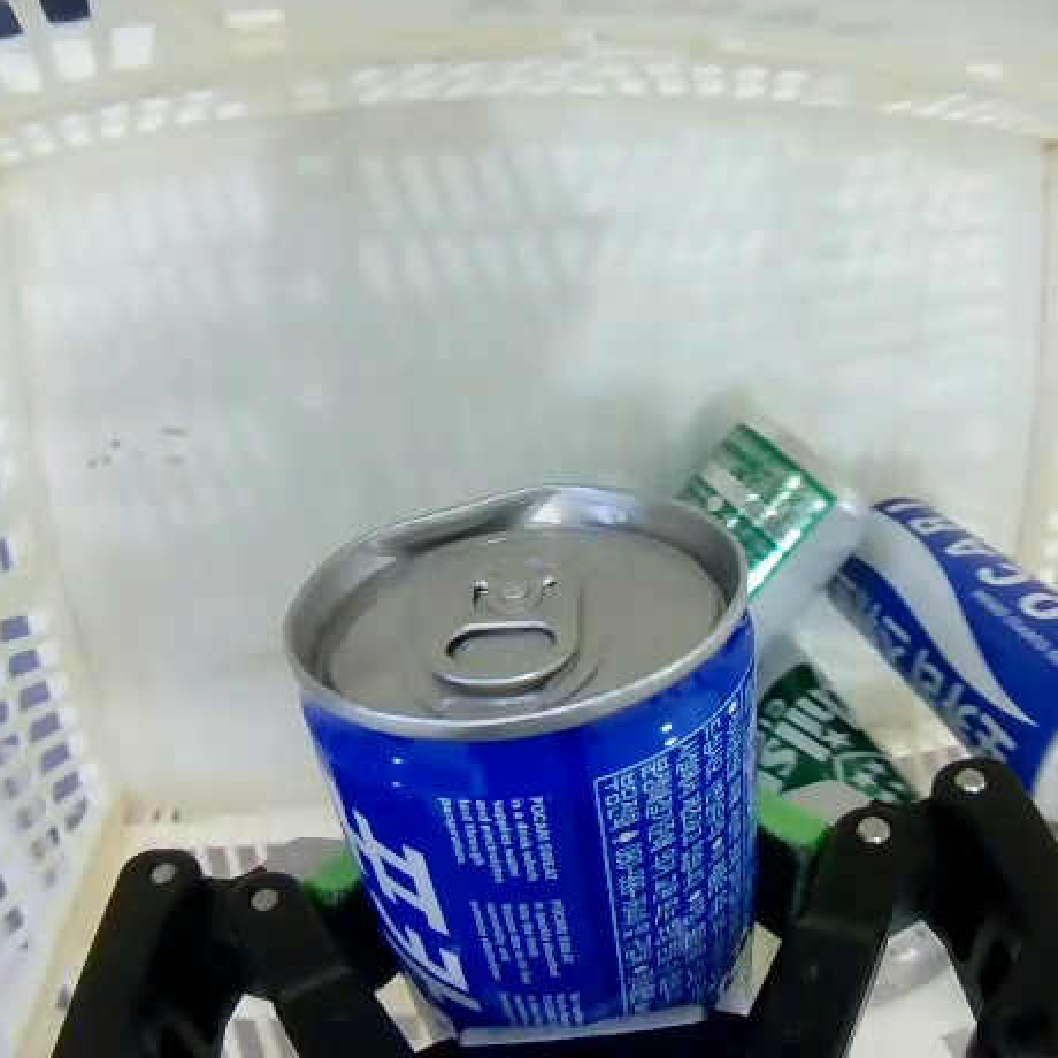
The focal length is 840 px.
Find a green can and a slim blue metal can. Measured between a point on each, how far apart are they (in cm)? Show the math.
Green can: at (778, 507), depth ~ 22.8 cm
Slim blue metal can: at (537, 817), depth ~ 8.2 cm
Difference across the image ~ 7.8 cm
Depth difference = 22.8 - 8.2 = 14.6 cm
Total distance = sqrt(difference across the image**2 + depth difference**2) = sqrt(7.8**2 + 14.6**2) = 16.6 cm
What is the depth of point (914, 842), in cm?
9.9
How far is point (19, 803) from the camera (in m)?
0.208
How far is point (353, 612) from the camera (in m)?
0.101
